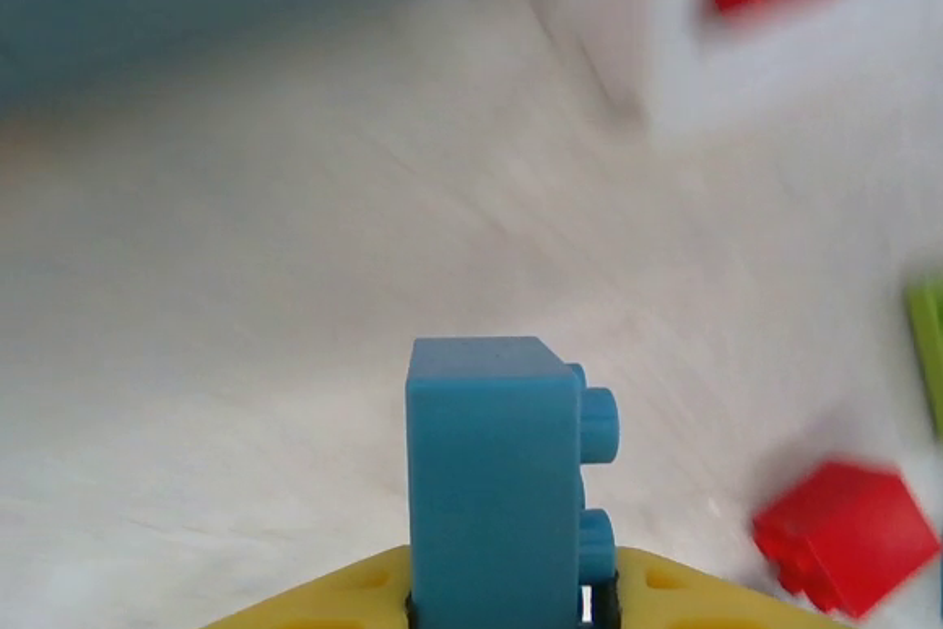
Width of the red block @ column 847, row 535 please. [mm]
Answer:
about 51 mm
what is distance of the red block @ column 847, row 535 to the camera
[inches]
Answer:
about 7.5 in
